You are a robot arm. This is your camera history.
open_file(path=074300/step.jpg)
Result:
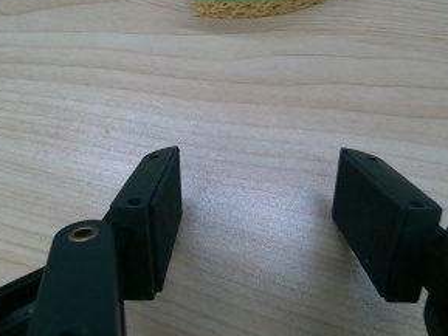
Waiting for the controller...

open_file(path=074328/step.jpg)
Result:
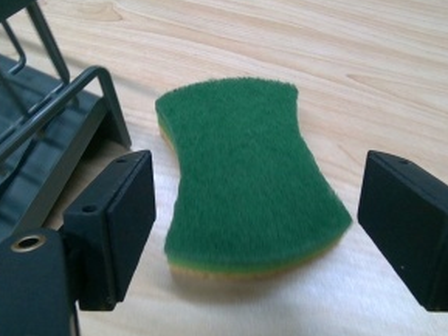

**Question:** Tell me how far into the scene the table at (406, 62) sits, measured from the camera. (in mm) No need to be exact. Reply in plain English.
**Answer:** The image puts the table at (406, 62) at a depth of 233 mm.

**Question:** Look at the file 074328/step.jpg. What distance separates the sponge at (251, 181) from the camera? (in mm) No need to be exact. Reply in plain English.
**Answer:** The sponge at (251, 181) sits 144 mm from the camera.

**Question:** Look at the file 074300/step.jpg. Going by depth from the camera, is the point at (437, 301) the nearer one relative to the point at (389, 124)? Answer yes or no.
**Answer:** Yes

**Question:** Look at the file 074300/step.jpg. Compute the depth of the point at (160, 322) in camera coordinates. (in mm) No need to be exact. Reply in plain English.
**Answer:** The estimated depth of the point at (160, 322) from the camera is 95 mm.

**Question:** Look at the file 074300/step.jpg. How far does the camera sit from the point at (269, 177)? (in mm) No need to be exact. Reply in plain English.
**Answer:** As far as I can tell, the point at (269, 177) is 116 mm from the camera.

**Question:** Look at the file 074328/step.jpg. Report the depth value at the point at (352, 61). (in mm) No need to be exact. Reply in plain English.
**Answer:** Relative to the camera, the point at (352, 61) sits at a depth of 233 mm.

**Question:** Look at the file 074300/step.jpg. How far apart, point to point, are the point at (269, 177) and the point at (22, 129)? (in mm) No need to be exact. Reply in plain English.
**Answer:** The distance of the point at (269, 177) from the point at (22, 129) is about 93 mm.

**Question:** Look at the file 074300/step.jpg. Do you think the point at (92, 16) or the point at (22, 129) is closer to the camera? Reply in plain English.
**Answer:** Between the point at (22, 129) and the point at (92, 16), the nearer to the camera turns out to be the point at (22, 129).

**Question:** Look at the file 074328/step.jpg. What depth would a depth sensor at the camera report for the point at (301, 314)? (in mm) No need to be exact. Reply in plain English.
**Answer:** The depth of the point at (301, 314) is 142 mm.

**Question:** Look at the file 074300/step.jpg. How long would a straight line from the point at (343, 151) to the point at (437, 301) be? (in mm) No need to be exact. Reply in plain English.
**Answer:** Taking depth into account, the point at (343, 151) and the point at (437, 301) are 42 mm apart.

